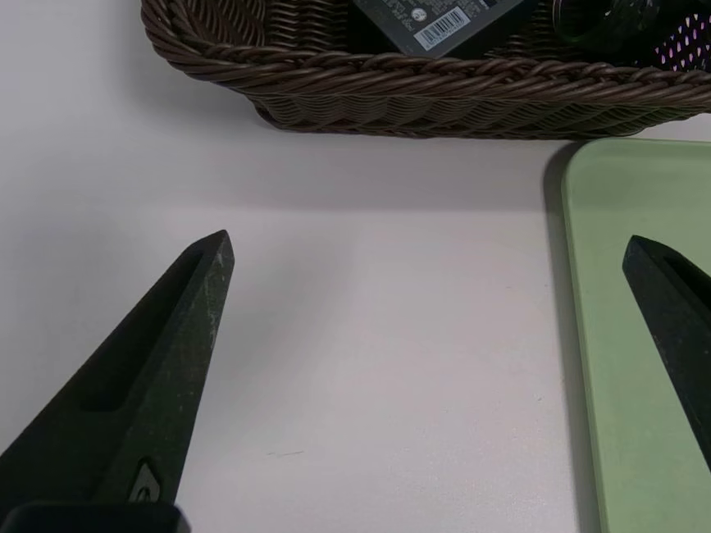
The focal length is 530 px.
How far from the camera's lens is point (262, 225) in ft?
0.96

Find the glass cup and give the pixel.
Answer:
(626, 0)

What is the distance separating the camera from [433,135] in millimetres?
312

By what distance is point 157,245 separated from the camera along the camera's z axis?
28.7 centimetres

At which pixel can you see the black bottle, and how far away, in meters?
(448, 3), 0.283 meters

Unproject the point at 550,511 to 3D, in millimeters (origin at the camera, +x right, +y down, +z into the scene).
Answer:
(95, 119, 251)

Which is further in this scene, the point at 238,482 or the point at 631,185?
the point at 631,185

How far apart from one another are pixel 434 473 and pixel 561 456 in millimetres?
66

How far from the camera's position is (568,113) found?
0.27 metres

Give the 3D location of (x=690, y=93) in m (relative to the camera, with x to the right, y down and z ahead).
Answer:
(0.143, -0.074, 0.216)

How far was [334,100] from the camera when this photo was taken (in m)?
0.25

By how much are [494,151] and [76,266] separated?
0.791ft

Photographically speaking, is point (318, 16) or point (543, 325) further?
point (318, 16)

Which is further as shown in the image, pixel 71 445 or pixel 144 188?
pixel 144 188

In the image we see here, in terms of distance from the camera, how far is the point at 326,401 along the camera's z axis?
26.4 centimetres

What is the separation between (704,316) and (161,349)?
0.307 ft

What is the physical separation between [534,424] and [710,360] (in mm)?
190

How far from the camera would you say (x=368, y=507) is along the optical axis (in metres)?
0.25

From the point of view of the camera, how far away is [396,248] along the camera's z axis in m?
0.29
